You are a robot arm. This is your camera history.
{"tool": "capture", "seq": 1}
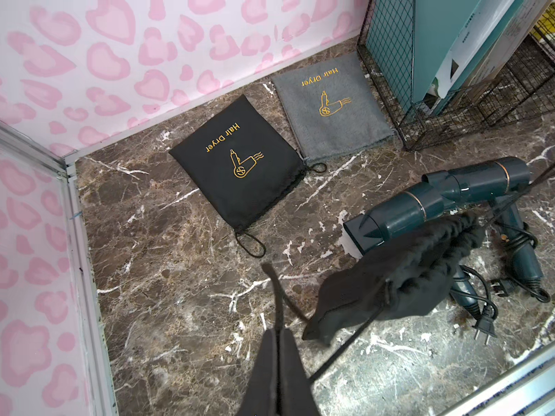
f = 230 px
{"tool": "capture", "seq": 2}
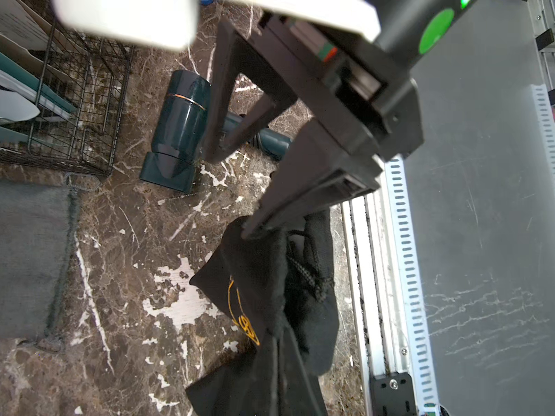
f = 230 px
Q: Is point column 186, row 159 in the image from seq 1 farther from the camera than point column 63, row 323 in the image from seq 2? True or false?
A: True.
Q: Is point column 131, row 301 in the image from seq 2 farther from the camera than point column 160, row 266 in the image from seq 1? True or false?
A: False.
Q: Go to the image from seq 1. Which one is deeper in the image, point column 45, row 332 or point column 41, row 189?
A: point column 41, row 189
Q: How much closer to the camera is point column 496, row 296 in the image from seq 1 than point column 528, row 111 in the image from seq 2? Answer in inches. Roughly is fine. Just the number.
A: 4
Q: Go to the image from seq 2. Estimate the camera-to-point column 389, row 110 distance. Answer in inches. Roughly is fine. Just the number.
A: 3
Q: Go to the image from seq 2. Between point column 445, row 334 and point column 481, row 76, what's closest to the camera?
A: point column 445, row 334
